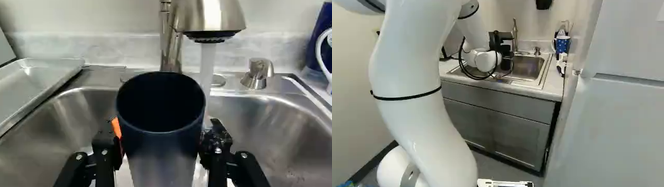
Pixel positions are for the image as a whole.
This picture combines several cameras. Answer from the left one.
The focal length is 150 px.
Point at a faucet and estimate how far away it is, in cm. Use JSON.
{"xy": [210, 4], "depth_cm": 11.2}
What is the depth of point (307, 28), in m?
0.37
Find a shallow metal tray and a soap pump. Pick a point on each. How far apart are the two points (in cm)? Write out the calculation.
Shallow metal tray: pixel (15, 96), depth: about 34.9 cm
Soap pump: pixel (257, 72), depth: about 32.5 cm
Gap across the image: about 55.8 cm
Depth gap = 34.9 - 32.5 = 2.4 cm
Distance = sqrt(gap across the image^2 + depth gap^2) = sqrt(55.8^2 + 2.4^2) = 55.9 cm
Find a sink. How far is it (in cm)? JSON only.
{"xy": [280, 130], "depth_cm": 30.4}
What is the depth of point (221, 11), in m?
0.11
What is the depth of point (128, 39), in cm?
42.5
